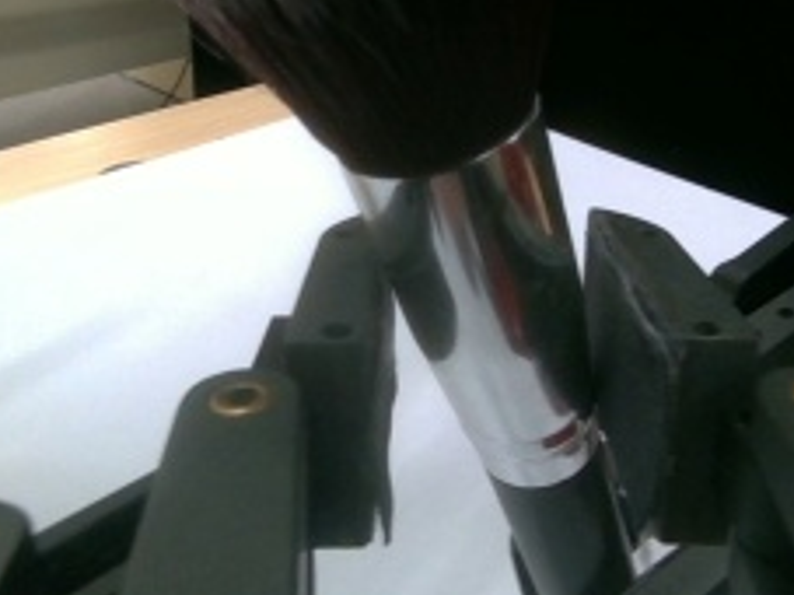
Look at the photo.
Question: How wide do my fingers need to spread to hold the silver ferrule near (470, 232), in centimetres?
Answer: 1.9 cm.

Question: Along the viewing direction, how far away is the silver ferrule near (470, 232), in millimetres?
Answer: 76 mm.

